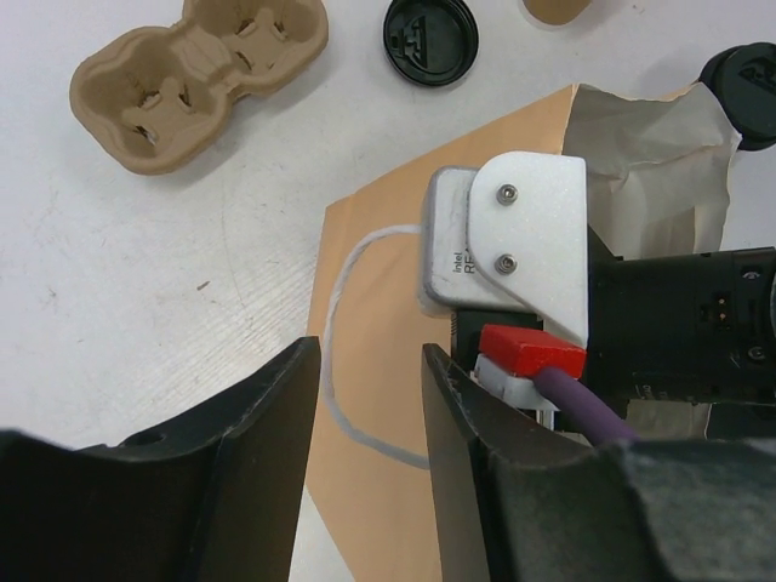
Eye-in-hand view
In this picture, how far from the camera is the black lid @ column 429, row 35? ~450mm.
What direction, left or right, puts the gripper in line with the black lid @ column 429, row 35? Right.
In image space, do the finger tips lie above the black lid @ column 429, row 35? No.
